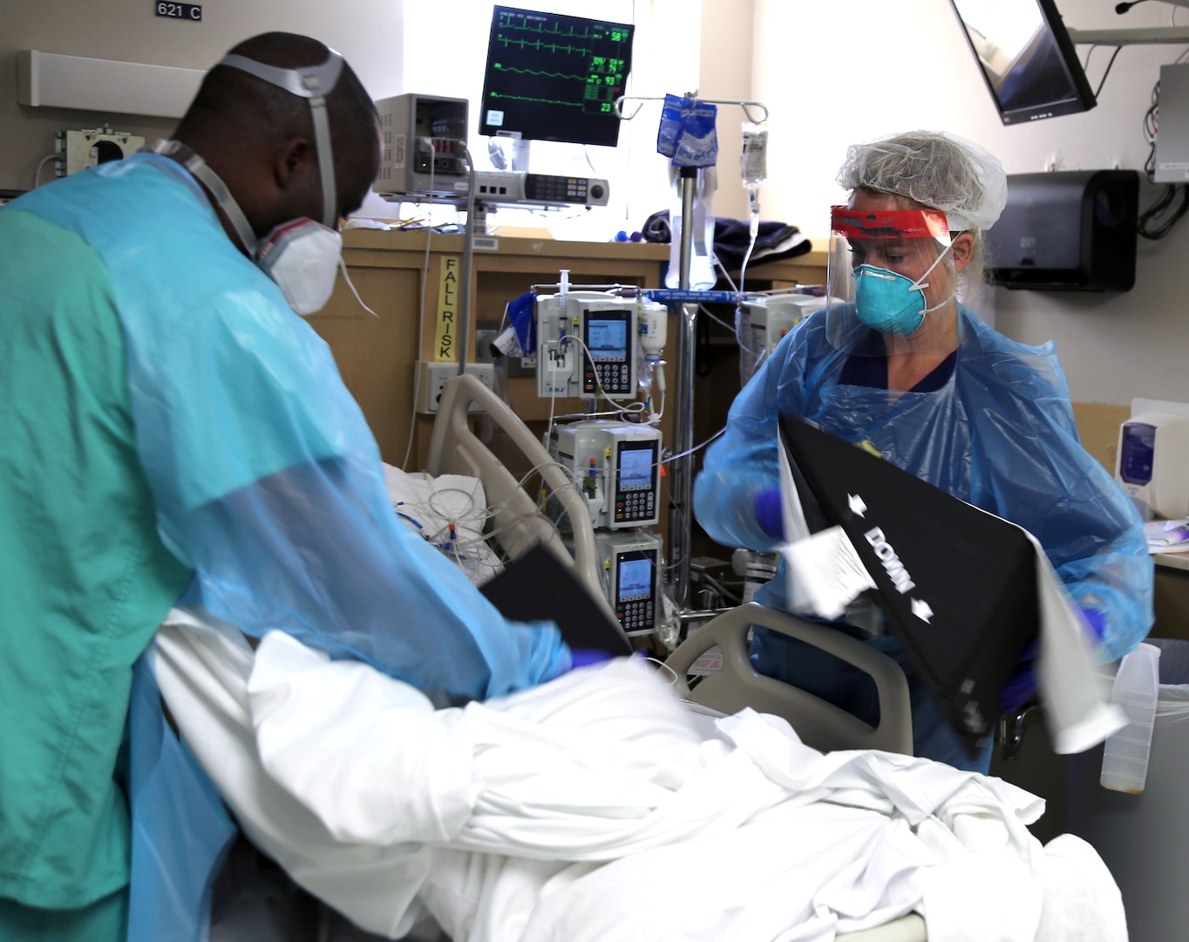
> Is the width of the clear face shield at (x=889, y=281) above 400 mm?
no
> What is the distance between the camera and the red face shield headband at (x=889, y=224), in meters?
2.552 m
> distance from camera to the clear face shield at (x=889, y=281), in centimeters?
254.4 cm
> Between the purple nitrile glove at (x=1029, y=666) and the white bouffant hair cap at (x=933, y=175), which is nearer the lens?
the purple nitrile glove
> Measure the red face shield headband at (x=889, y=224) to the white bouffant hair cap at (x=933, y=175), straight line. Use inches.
4.0 in
